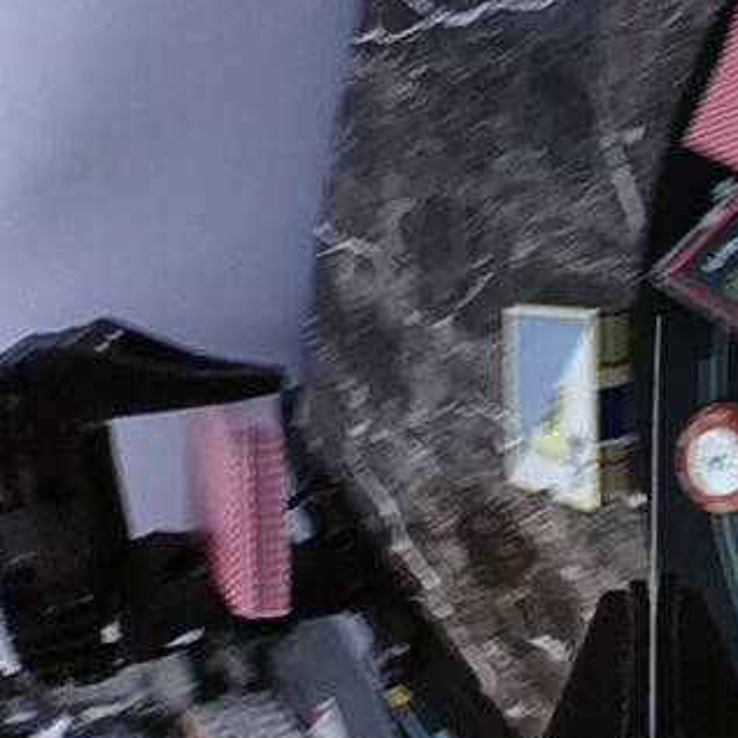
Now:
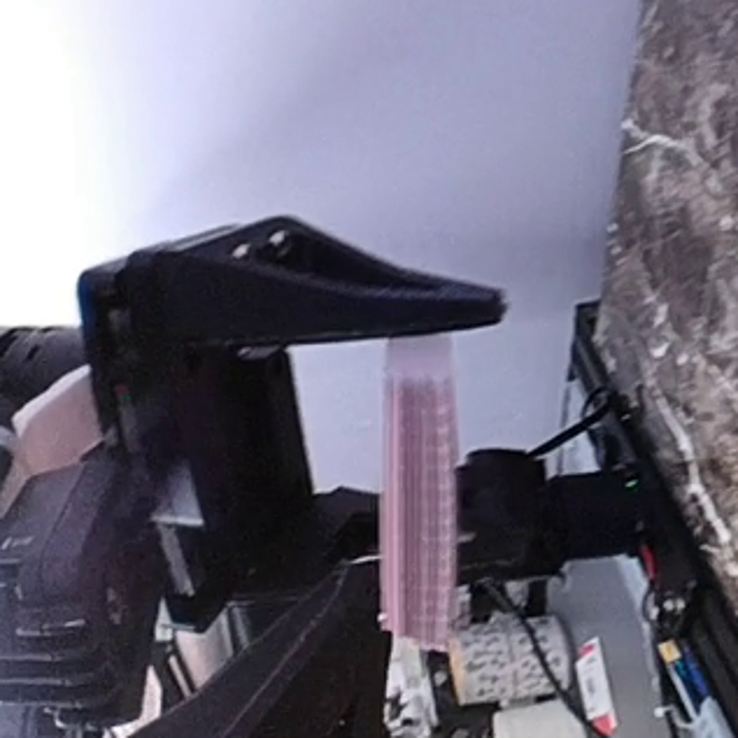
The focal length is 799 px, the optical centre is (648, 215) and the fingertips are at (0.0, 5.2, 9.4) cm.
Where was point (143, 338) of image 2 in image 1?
[41, 415]
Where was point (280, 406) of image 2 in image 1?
[107, 469]
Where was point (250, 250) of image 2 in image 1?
[110, 345]
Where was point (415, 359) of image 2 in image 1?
[250, 413]
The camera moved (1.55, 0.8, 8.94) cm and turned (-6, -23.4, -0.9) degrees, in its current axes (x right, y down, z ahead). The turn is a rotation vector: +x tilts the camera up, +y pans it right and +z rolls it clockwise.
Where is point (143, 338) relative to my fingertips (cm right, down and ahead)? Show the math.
Match in image 1: (41, 415)
Lens distortion: too large to triangulate
Depth by eye ≈ 15.8 cm
Right of the camera ≈ -11.7 cm
Down from the camera ≈ 2.8 cm
From the fingertips = (right, down, depth) - fingertips = (-11.7, 2.8, 15.8) - (0.0, 5.2, 9.4) = (-11.7, -2.4, 6.4) cm
If I closed now, would that point be between the fingertips? no
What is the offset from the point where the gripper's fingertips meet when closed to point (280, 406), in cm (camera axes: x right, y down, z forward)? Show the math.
Match in image 1: (107, 469)
Lens distortion: too large to triangulate
Depth by eye ≈ 21.3 cm
Right of the camera ≈ -10.8 cm
Down from the camera ≈ 5.6 cm
From the fingertips = (right, down, depth) - fingertips = (-10.8, 5.6, 21.3) - (0.0, 5.2, 9.4) = (-10.8, 0.4, 11.9) cm
If I closed now, would that point be between the fingertips? no
